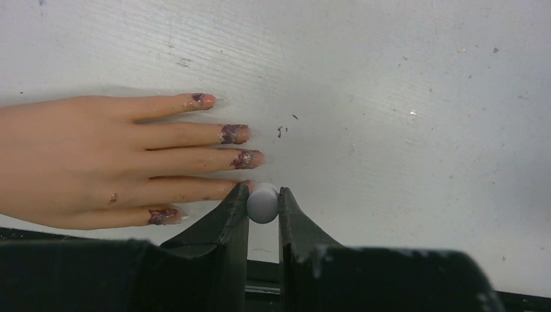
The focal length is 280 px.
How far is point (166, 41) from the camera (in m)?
0.185
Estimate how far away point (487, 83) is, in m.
0.244
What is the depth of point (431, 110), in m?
0.238
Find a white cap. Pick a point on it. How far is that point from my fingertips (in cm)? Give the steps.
Where the fingertips would meet: at (264, 191), depth ≈ 14.9 cm
White cap: at (262, 198), depth ≈ 12.7 cm
Forward = object depth - fingertip depth = 12.7 - 14.9 = -2.2 cm
Right of the fingertips ≈ 0.0 cm
Down from the fingertips ≈ 0.1 cm
Distance = √(forward² + right² + down²) = √((-2.2)² + 0.0² + 0.1²) = 2.2 cm
